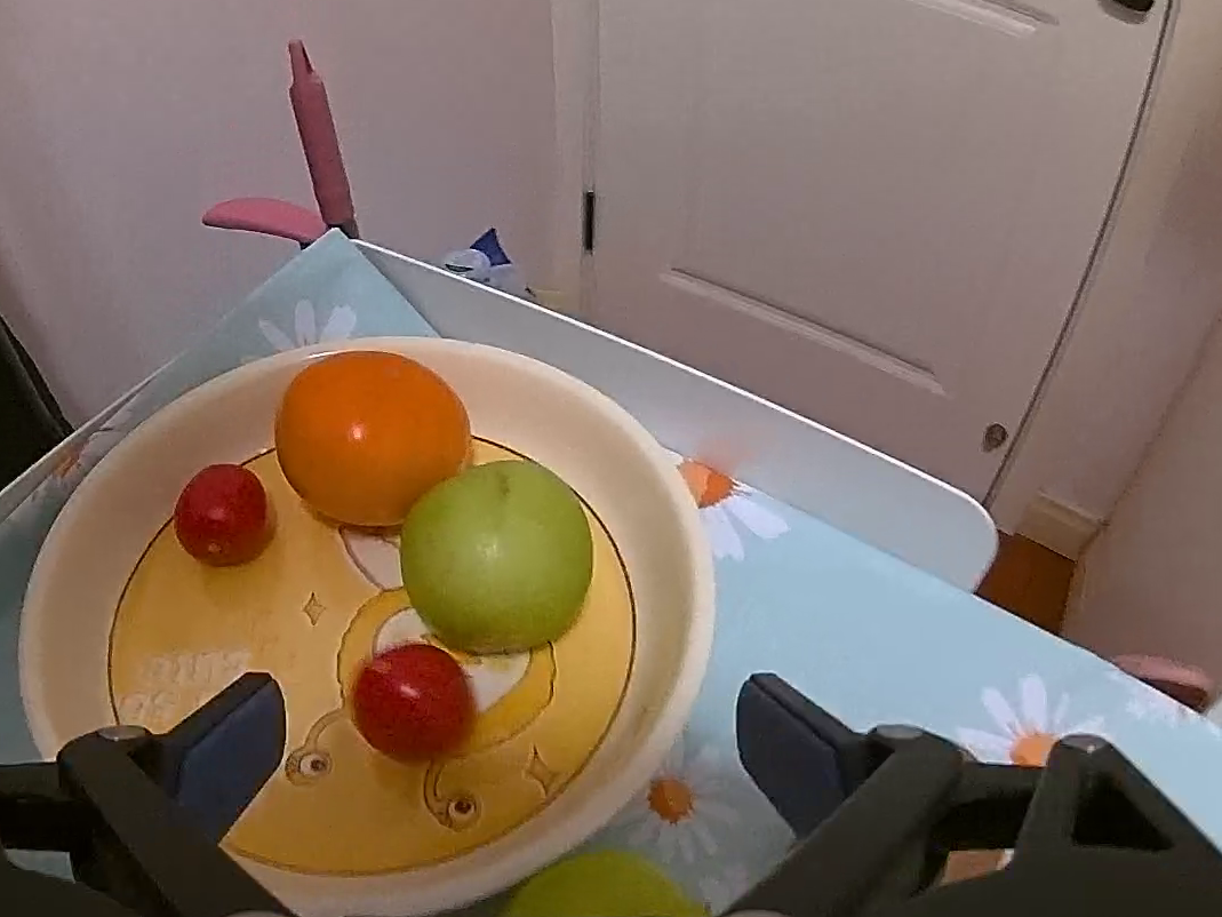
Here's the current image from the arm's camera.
From the viewpoint of someone facing the lens, which side is the small red fruit located at [222, 511] on when compared to the green apple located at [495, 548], left or right?
Options: left | right
-> right
Would shifting the small red fruit located at [222, 511] to the left, in the camera's view, reduce its clearance from the green apple?
Options: no | yes
-> no
